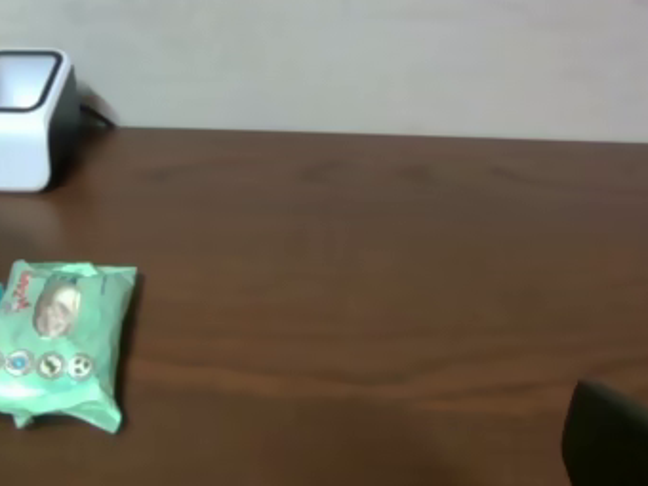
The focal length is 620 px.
From this vantage point, how far off is the spot at x=530, y=107?
Options: 12.3 inches | 3.5 inches | 6.6 inches | 23.1 inches
Answer: 23.1 inches
From this vantage point, how far off is the spot at x=262, y=288?
Options: 15.3 inches | 43.8 inches | 25.9 inches | 9.1 inches
Answer: 15.3 inches
From this vantage point, how far off is the spot at x=620, y=448?
Options: 1.8 inches | 6.8 inches | 0.9 inches | 3.5 inches
Answer: 3.5 inches
From this vantage point, how far off is the spot at x=574, y=73?
Options: 22.5 inches | 11.3 inches
Answer: 22.5 inches
From this vantage point, how far off is the spot at x=296, y=189?
Options: 11.7 inches | 19.6 inches | 54.9 inches | 32.8 inches
Answer: 19.6 inches
From this vantage point, how far off is the spot at x=584, y=172?
Options: 21.6 inches | 15.2 inches
Answer: 21.6 inches
Depth to the spot at x=330, y=52, please.
Options: 37.5 inches | 21.8 inches | 12.6 inches | 7.3 inches
Answer: 21.8 inches
